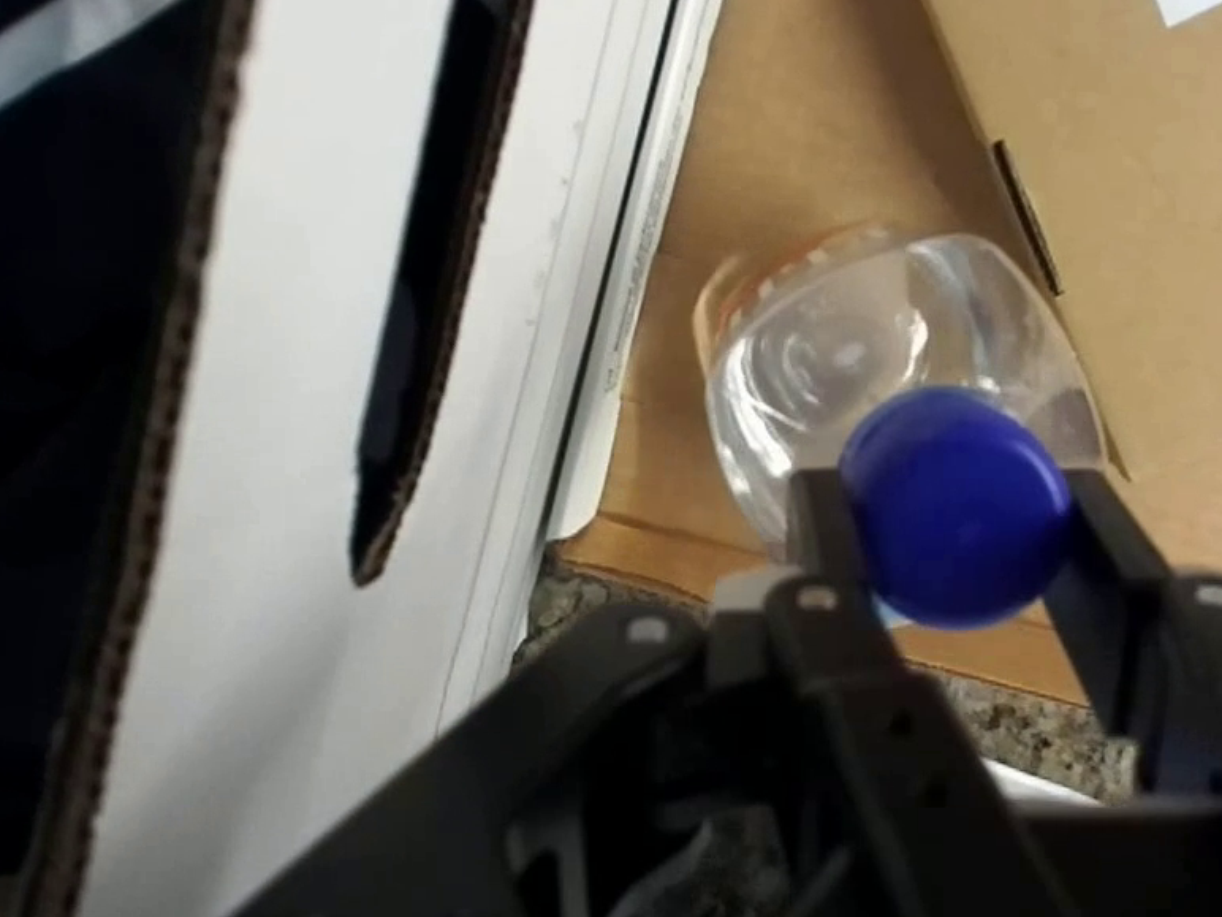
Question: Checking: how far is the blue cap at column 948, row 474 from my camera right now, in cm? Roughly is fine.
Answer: ~15 cm

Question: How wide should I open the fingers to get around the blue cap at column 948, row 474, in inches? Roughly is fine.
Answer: ~1 in

